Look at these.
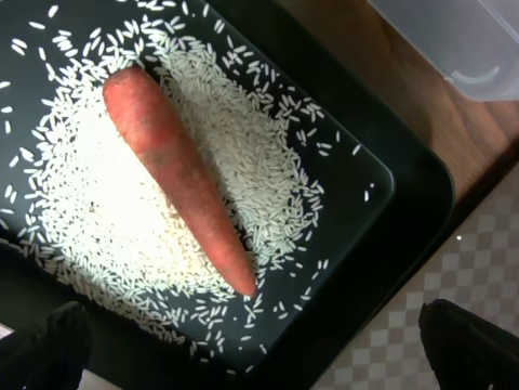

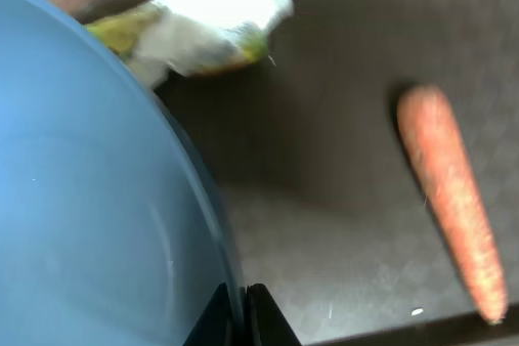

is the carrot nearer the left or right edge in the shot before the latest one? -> left
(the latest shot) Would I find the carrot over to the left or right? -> right
